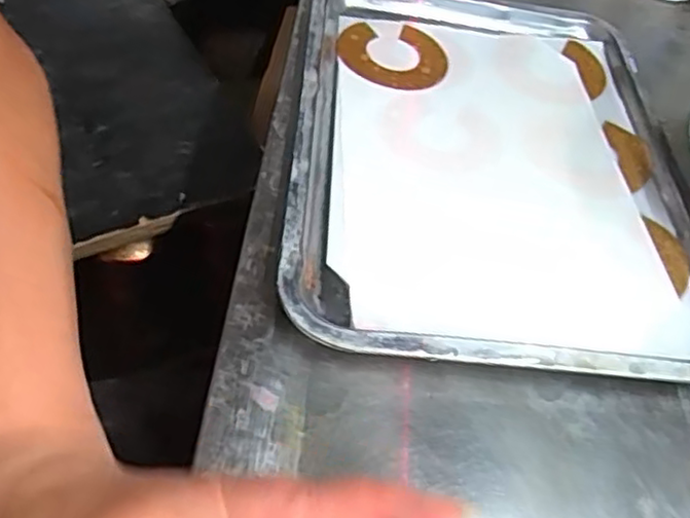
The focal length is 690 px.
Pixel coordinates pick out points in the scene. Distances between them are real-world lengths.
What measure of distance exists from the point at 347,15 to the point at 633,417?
0.36 m

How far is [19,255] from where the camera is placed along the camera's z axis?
0.848ft

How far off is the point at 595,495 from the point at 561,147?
0.24 m

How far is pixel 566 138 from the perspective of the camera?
47.3cm

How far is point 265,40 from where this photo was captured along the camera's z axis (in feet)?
5.70

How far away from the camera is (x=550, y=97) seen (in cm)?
51.4

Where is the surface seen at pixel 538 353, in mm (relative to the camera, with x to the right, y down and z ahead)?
(96, 46, 342)

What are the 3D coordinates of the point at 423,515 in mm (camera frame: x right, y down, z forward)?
(20, 64, 177)

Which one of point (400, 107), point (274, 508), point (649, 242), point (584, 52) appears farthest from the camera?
point (584, 52)

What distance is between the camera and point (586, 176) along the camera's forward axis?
45.9 centimetres

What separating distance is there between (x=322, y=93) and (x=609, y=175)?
205mm

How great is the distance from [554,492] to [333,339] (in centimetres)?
12.4

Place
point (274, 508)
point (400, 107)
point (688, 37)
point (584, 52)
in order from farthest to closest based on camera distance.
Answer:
point (688, 37), point (584, 52), point (400, 107), point (274, 508)

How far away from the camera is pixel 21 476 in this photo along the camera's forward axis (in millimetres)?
198

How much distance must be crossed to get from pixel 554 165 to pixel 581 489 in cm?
22.0

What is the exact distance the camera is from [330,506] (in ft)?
0.60

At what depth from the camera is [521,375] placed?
0.35 meters

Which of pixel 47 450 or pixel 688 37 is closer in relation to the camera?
pixel 47 450

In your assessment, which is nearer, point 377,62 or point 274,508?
point 274,508

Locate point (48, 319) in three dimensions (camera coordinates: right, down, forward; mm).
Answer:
(-104, 21, 252)

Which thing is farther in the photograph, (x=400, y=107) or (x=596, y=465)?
(x=400, y=107)

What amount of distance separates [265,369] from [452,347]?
0.295 feet

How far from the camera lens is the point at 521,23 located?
0.56m
